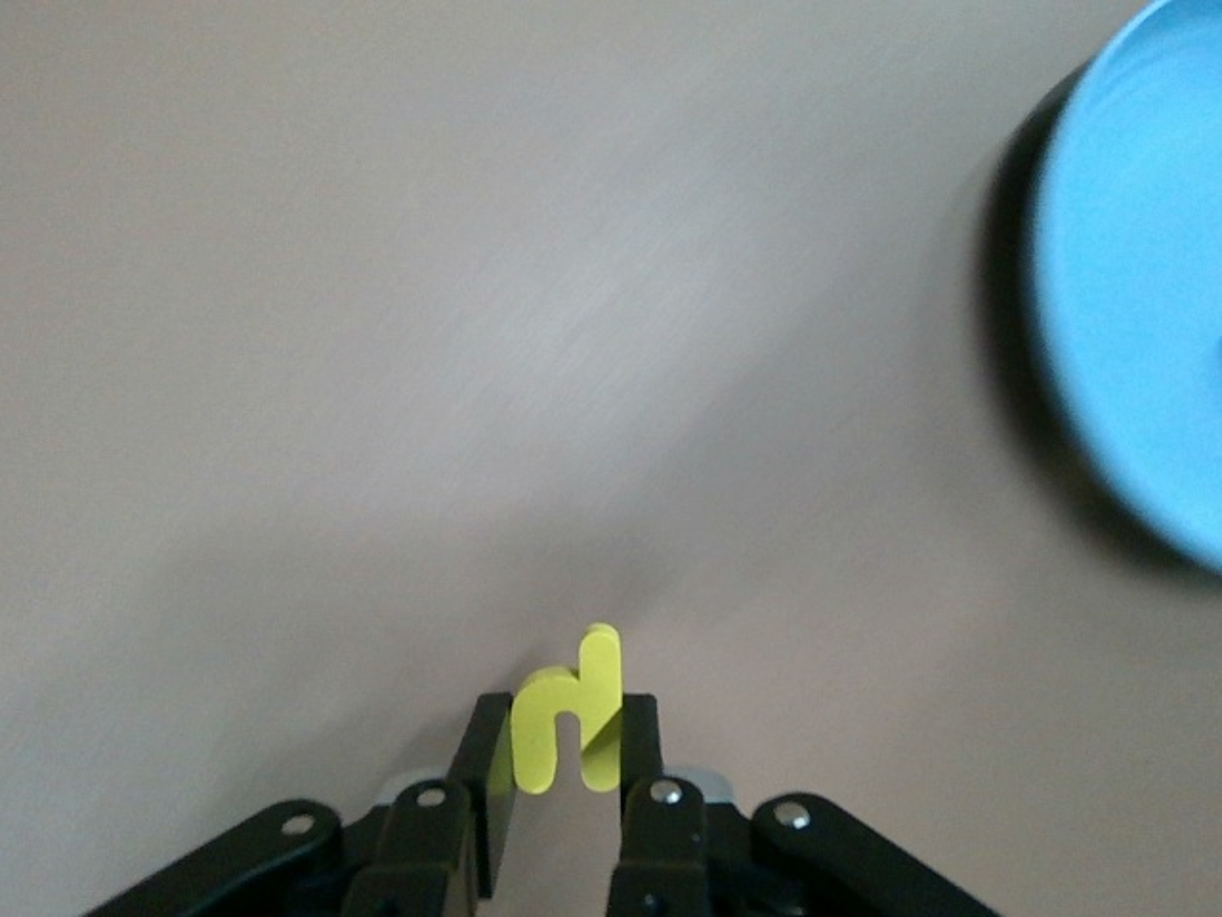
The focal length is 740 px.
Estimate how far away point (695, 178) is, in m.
0.22
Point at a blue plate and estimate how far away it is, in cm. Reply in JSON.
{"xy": [1127, 218], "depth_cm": 24.7}
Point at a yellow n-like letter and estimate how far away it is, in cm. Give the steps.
Pixel: (587, 692)
Edge pixels: (512, 708), (619, 708)
Size in the image = 619 - 512 = 107 px
Physical size ~ 2.3 cm
Distance = focal length * physical size / size in the image = 740 * 2.3 / 107 = 15.9 cm
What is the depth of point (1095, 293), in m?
0.24
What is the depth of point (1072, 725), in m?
0.24
